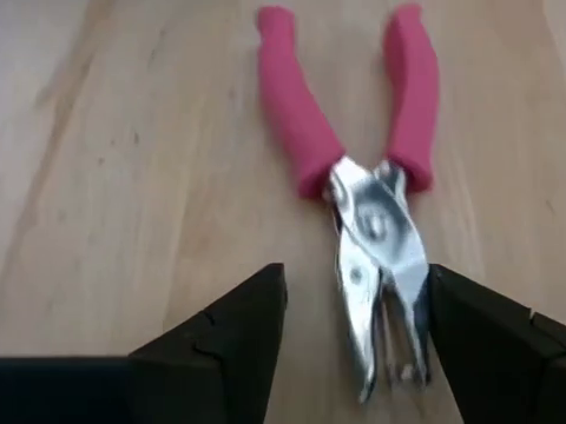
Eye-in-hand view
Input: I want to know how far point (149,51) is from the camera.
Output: 14.7 cm or so.
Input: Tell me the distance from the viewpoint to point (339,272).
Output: The camera is 10.3 cm from point (339,272).
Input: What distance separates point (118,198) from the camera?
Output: Somewhere near 12.1 cm.
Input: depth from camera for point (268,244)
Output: Close to 11.4 cm.
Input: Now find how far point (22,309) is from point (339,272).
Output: Estimated: 8.6 cm.
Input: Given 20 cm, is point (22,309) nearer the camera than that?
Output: Yes.
